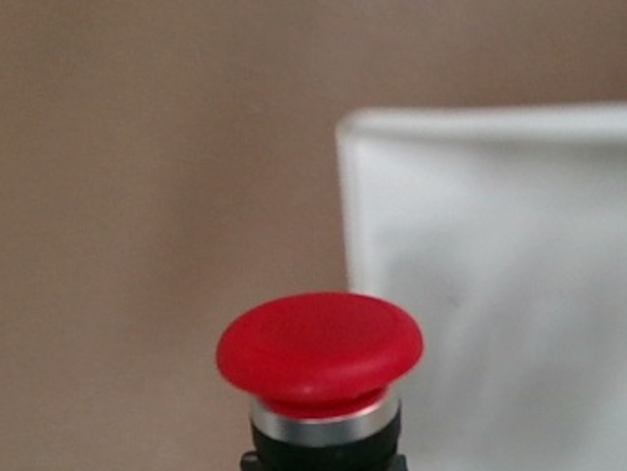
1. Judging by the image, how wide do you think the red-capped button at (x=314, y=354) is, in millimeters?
Best guess: 39 mm.
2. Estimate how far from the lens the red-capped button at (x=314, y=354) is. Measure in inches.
Around 5.1 in.
